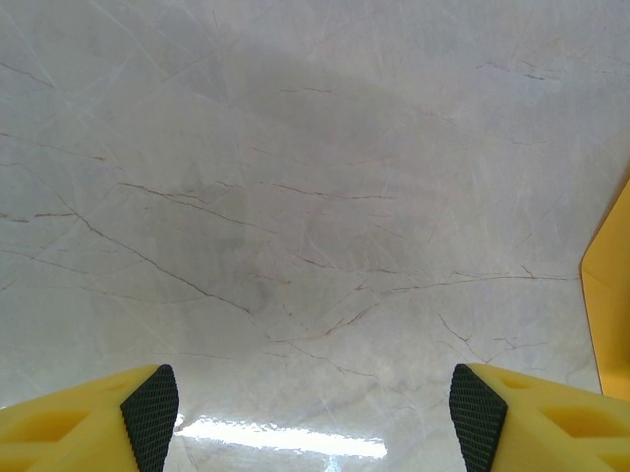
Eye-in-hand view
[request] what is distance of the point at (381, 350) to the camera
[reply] about 14.1 cm
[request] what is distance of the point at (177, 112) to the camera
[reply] about 11.8 cm
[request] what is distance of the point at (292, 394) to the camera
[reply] about 13.2 cm
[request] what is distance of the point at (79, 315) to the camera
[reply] about 11.2 cm
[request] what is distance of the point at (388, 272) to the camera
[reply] about 14.1 cm
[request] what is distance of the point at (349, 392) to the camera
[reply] about 13.8 cm
